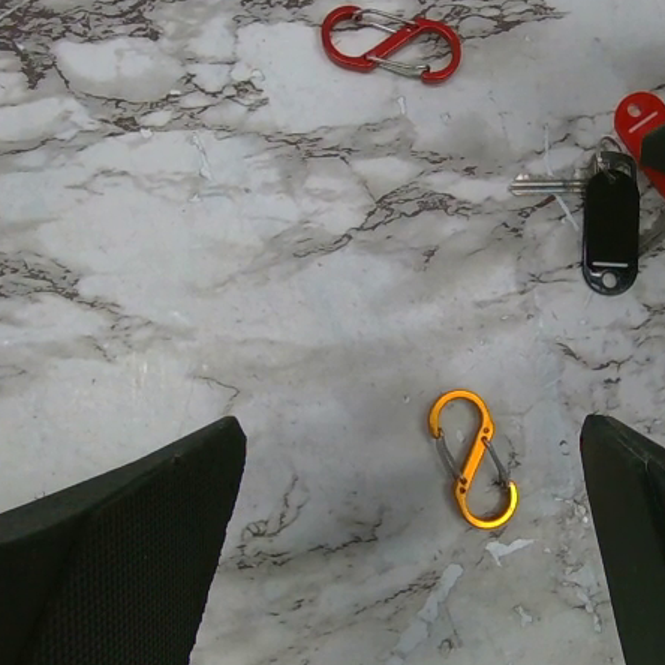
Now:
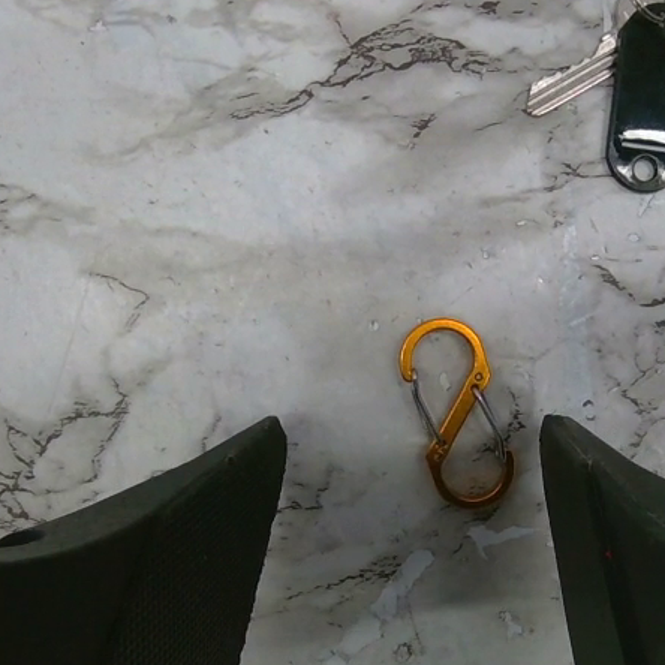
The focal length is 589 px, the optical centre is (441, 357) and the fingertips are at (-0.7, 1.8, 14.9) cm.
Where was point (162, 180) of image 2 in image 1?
[246, 304]
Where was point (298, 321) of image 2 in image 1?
[351, 400]
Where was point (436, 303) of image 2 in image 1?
[450, 379]
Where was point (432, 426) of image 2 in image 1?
[454, 469]
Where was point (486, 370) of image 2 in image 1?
[490, 425]
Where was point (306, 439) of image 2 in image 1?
[362, 488]
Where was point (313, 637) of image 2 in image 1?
[377, 642]
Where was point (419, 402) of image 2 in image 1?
[445, 452]
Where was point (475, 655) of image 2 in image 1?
[499, 642]
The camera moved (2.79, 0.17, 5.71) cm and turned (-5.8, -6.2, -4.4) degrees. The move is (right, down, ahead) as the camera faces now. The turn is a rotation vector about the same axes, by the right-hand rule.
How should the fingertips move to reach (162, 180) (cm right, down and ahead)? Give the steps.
Same point in image 1: (246, 304)
Lens distortion: small
Corrected for the turn = (246, 304) rotated by (5.8, 6.2, 4.4) degrees = (319, 233)
Shift in x = 319 - 162 = 157 px
Pixels from centre = 319 - 441 = -122 px
Depth = (focal length * move right - pixels from centre * move ahead) / shift = (589 * 2.79 - (-122) * 5.71) / 157 = (1643.31 - (-696.62)) / 157 = 2339.93 / 157 = 14.9 cm
Right of the camera = (x - centre x) * depth / focal length = (162 - 441) * 14.9 / 589 = -7.1 cm
Down from the camera = (y - centre y) * depth / focal length = (180 - 357) * 14.9 / 589 = -4.5 cm
From the fingertips = (right, down, depth) - fingertips = (-7.1, -4.5, 14.9) - (-0.7, 1.8, 14.9) = (-6.4, -6.3, 0.0) cm
Between the fingers? no
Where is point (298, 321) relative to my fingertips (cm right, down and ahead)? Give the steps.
Same point in image 1: (351, 400)
Lens distortion: small
Corrected for the turn = (351, 400) rotated by (5.8, 6.2, 4.4) degrees = (415, 336)
Shift in x = 415 - 298 = 117 px
Pixels from centre = 415 - 441 = -26 px
Depth = (focal length * move right - pixels from centre * move ahead) / shift = (589 * 2.79 - (-26) * 5.71) / 117 = (1643.31 - (-148.46)) / 117 = 1791.77 / 117 = 15.3 cm
Right of the camera = (x - centre x) * depth / focal length = (298 - 441) * 15.3 / 589 = -3.7 cm
Down from the camera = (y - centre y) * depth / focal length = (321 - 357) * 15.3 / 589 = -0.9 cm
From the fingertips = (right, down, depth) - fingertips = (-3.7, -0.9, 15.3) - (-0.7, 1.8, 14.9) = (-3.0, -2.7, 0.4) cm
Between the fingers? no
